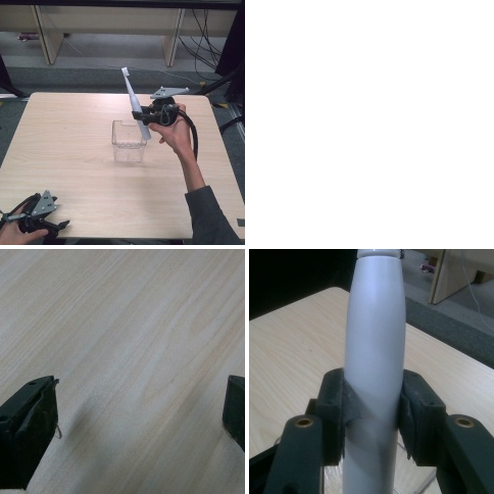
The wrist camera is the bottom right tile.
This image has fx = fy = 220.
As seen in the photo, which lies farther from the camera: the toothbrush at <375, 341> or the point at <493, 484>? The toothbrush at <375, 341>.
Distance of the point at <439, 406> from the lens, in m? 0.074m.
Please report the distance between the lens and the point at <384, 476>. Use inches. 3.8in.
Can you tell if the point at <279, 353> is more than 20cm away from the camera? Yes.
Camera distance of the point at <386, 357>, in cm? 8.7cm.
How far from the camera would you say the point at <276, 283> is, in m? 0.569m.
